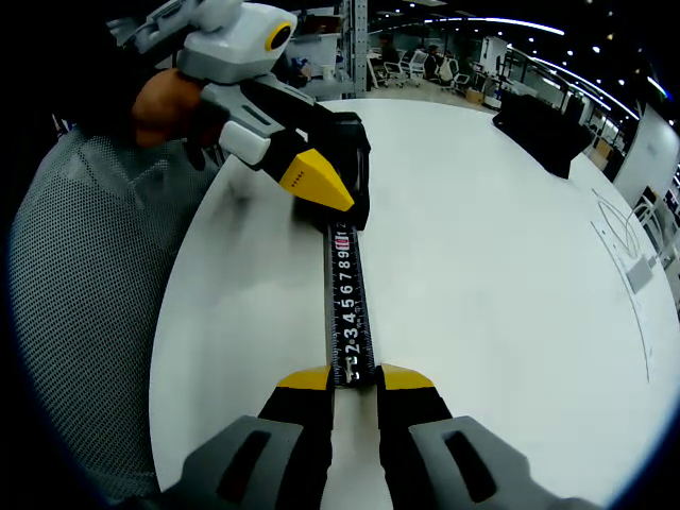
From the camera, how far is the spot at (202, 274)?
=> 168 millimetres.
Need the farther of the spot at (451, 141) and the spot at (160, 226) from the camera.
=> The spot at (451, 141).
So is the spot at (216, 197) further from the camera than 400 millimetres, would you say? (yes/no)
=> No.
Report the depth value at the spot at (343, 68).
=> 1063 millimetres.
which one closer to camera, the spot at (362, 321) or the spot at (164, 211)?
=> The spot at (362, 321).
